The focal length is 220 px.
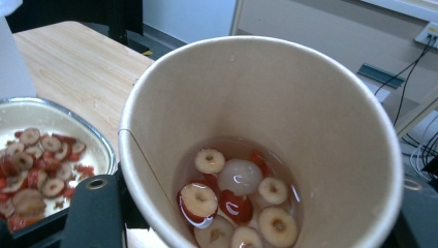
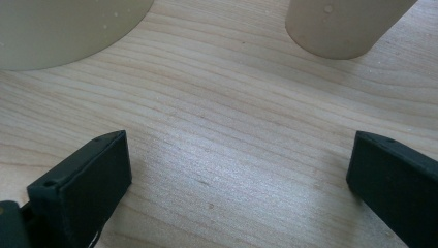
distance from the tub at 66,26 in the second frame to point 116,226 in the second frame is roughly 9.8cm
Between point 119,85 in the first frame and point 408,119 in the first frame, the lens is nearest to point 119,85 in the first frame.
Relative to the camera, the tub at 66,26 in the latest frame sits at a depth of 11.0cm.
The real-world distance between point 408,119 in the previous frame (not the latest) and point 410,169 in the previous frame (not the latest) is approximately 30.4cm.
